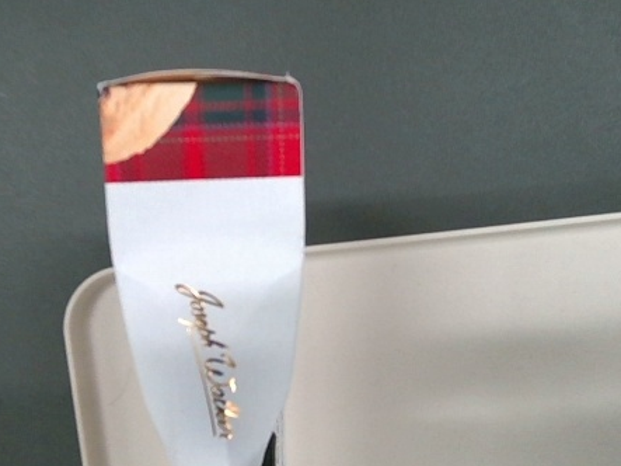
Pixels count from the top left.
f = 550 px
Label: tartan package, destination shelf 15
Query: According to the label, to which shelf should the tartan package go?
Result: Shelf 15.
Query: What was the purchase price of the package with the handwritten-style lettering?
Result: The photo cannot tell.
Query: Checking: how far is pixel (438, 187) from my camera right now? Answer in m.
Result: 0.31 m
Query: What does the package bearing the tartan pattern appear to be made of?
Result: It appears to be made of thin printed cardboard.
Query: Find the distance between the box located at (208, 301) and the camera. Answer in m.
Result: 0.10 m
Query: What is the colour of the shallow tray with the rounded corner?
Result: The tray is a pale beige or off-white colour.
